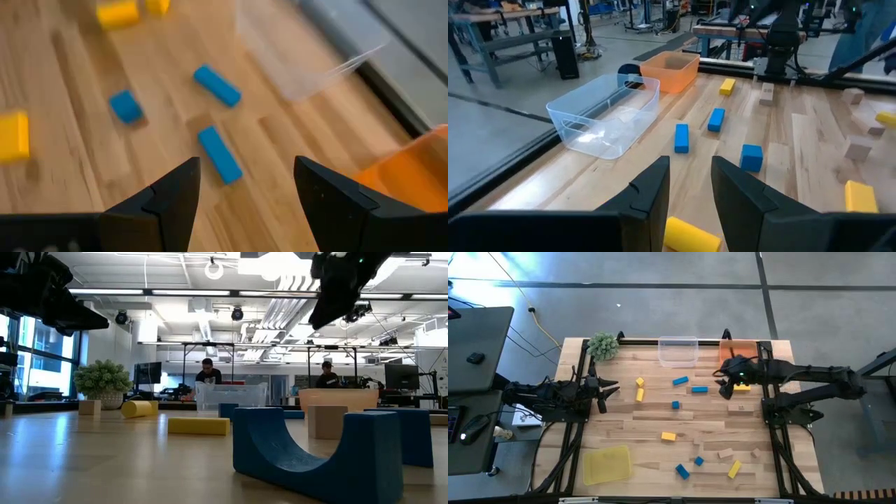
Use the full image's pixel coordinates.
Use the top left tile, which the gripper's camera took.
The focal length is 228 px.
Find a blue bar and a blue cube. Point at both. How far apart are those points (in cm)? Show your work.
Blue bar: at (220, 154), depth: about 28.9 cm
Blue cube: at (126, 107), depth: about 29.4 cm
Offset in the image plane: about 13.6 cm
Depth offset = 29.4 - 28.9 = 0.5 cm
Distance = sqrt(offset in the image plane^2 + depth offset^2) = sqrt(13.6^2 + 0.5^2) = 13.6 cm
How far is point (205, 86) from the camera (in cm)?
33.5
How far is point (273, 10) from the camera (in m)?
0.41
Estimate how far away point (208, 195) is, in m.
0.28
